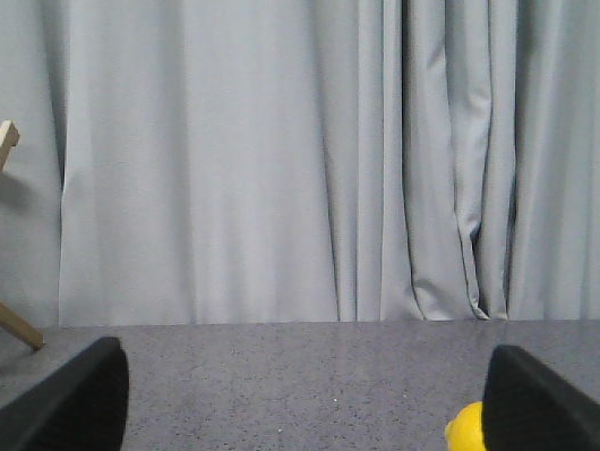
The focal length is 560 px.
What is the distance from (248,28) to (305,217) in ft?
0.808

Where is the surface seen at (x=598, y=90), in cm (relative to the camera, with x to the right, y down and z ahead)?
(39.9, -18.1, 74.5)

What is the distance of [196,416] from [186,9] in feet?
1.557

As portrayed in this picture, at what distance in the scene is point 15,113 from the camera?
70.4cm

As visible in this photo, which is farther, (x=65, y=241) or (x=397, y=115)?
(x=65, y=241)

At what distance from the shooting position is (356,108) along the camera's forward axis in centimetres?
71.2

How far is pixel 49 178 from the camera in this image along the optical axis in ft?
2.377

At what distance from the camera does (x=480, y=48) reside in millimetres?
676

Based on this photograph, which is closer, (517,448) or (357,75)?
(517,448)

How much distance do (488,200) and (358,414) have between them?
33.5cm

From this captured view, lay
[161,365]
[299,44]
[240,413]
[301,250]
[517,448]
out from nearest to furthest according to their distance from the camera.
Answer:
[517,448] → [240,413] → [161,365] → [299,44] → [301,250]

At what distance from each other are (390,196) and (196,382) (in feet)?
1.066

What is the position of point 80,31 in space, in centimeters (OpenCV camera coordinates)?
(-26.5, -23.5, 68.5)

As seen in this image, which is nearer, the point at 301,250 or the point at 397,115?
the point at 397,115

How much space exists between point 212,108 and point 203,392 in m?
0.349

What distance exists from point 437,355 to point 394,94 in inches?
12.58

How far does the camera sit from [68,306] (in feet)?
2.496

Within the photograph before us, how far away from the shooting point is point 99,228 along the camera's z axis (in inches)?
29.00

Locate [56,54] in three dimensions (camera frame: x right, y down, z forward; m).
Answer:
(-0.304, -0.213, 0.706)

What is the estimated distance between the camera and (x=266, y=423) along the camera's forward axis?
21.02 inches

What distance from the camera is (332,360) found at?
0.655m

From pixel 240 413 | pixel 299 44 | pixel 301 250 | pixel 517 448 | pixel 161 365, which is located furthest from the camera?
pixel 301 250

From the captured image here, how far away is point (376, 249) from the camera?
2.431 ft
